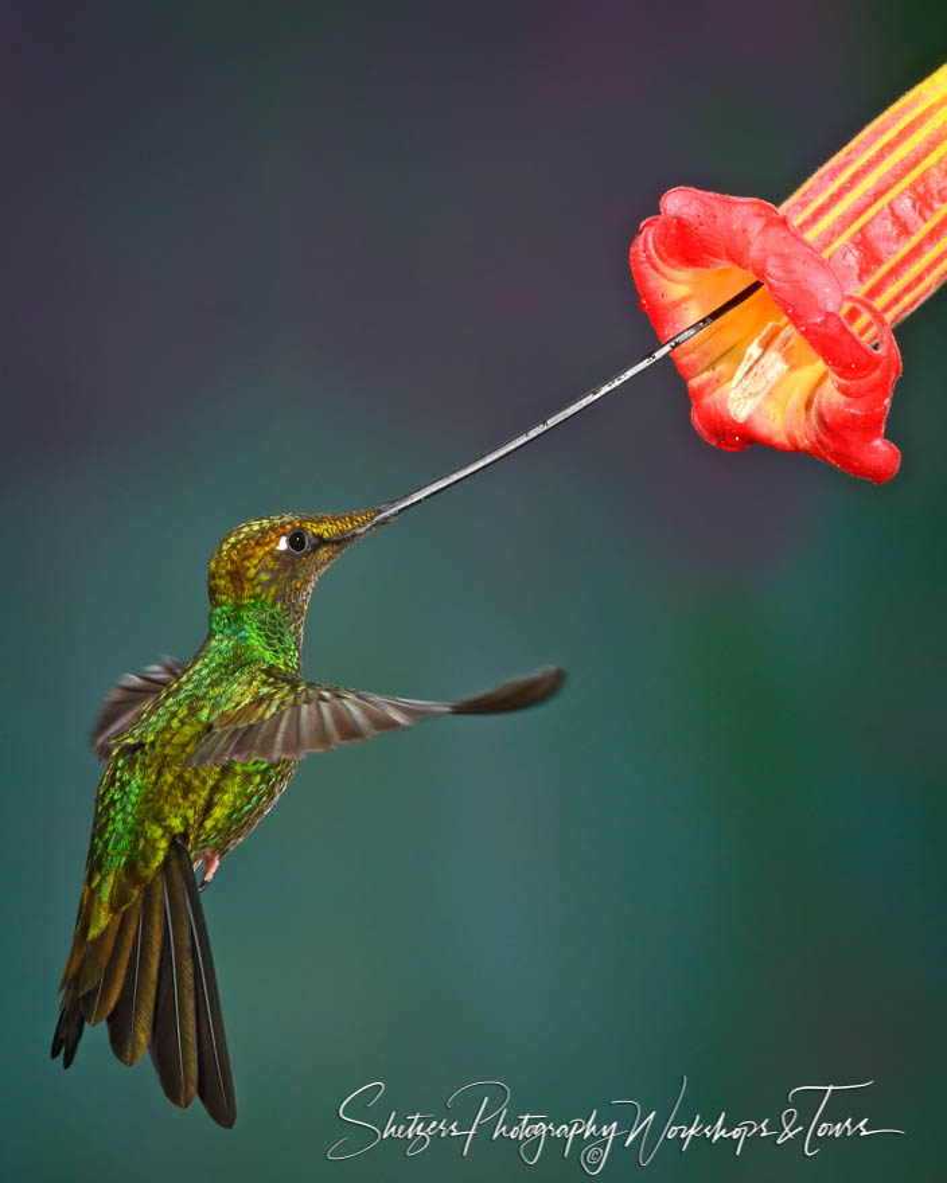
Guess how far the hummingbird at (233, 780) is from the lens. about 0.428 m
The hummingbird at (233, 780), length end to end? about 0.210 m
